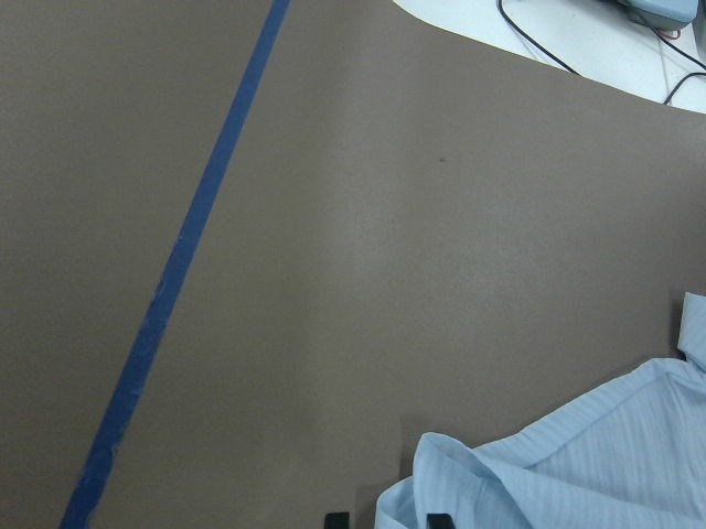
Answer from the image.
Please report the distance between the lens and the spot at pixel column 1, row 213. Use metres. 0.230m
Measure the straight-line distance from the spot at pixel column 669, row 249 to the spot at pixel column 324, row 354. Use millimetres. 230mm
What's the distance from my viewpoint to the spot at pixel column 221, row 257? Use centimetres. 24.5cm
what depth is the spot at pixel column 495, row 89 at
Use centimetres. 34.6cm
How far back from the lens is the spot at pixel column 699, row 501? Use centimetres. 24.7cm
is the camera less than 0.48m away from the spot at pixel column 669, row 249 yep
